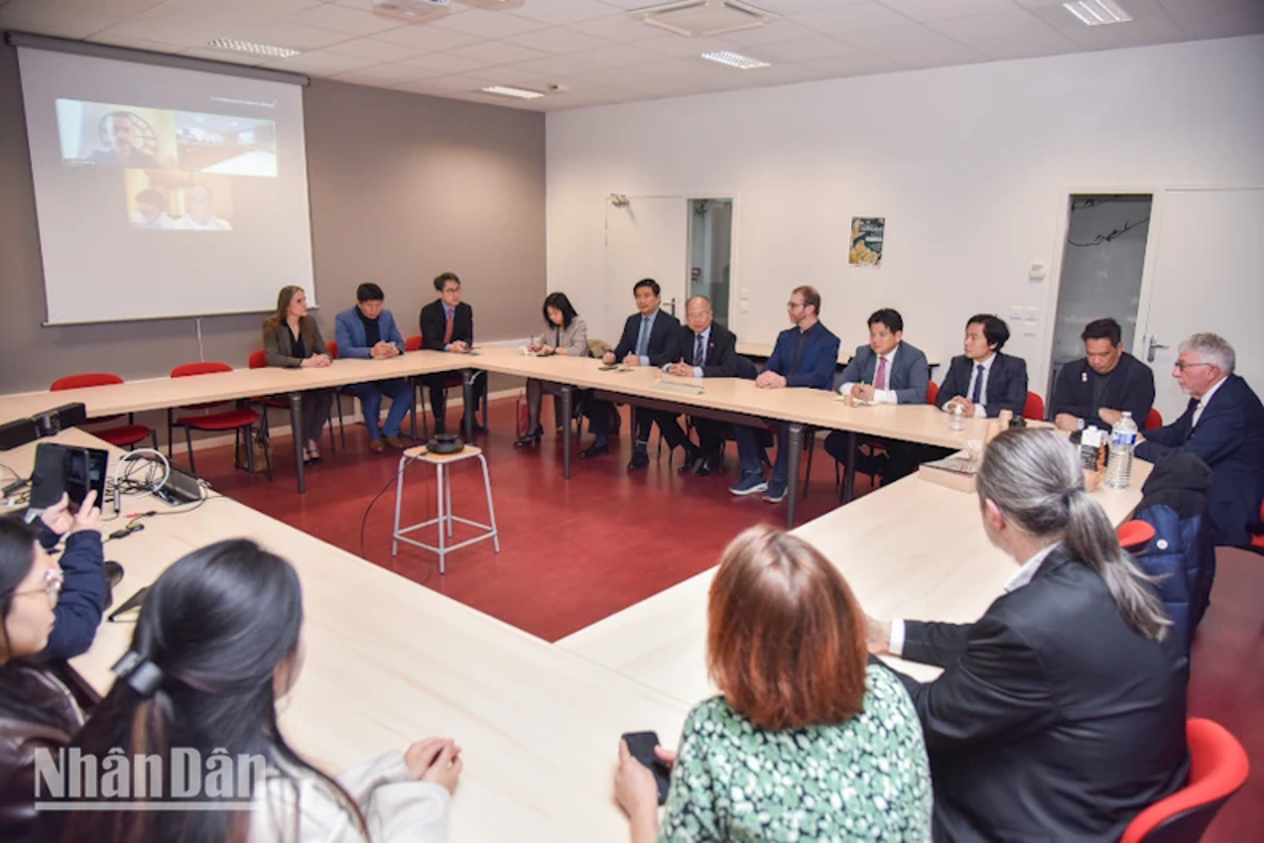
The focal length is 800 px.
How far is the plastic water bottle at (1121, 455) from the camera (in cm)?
332.4
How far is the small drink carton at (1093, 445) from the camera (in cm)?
339.3
